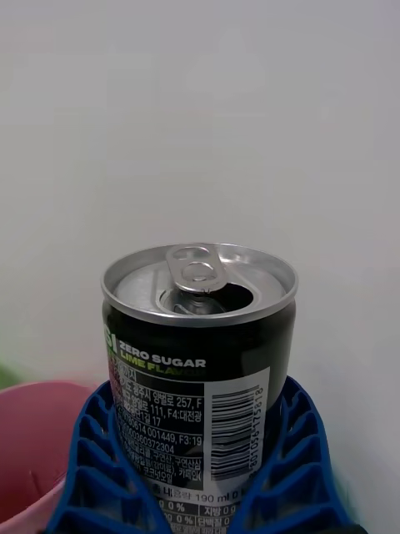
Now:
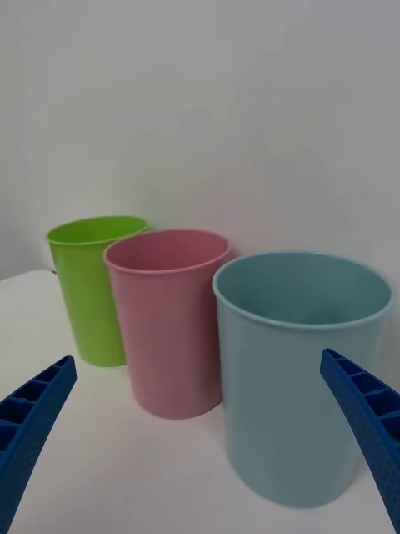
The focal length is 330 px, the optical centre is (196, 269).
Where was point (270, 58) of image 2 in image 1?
[110, 155]
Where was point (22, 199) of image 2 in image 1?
out of view
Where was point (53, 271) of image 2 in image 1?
out of view
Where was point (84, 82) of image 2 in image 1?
out of view
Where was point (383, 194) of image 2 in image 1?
[299, 331]
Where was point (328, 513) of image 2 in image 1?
out of view
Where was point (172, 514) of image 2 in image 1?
out of view
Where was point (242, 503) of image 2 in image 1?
out of view
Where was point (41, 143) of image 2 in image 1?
out of view
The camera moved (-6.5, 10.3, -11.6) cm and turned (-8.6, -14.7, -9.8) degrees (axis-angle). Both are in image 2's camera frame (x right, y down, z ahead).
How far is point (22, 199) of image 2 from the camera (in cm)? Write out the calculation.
In image 1: out of view, so can't triangulate
Depth ≈ 93.1 cm
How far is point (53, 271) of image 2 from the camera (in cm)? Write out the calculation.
In image 1: out of view, so can't triangulate
Depth ≈ 96.1 cm
